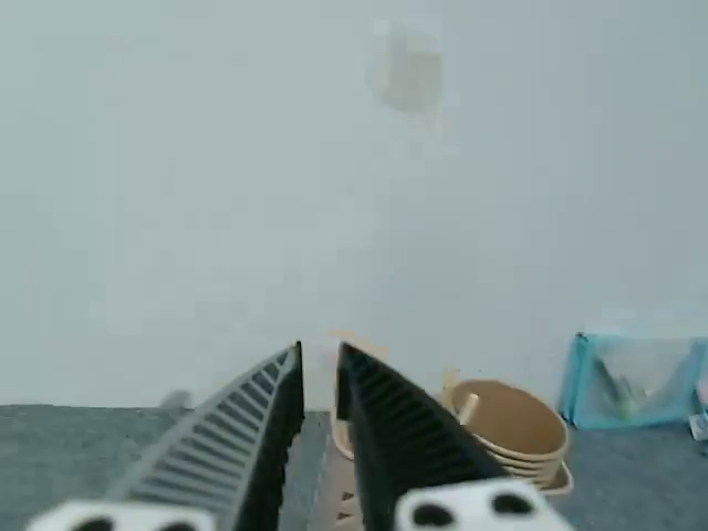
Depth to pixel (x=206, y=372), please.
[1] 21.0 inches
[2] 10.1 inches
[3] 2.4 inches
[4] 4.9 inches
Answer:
1
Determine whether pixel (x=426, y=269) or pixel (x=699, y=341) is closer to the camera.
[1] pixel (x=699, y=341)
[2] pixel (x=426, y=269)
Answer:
2
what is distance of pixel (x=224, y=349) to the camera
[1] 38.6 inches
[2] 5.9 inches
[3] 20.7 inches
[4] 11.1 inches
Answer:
3
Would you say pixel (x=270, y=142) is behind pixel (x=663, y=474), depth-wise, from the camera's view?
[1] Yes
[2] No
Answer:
2
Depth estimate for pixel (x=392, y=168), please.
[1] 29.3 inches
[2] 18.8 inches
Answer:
2
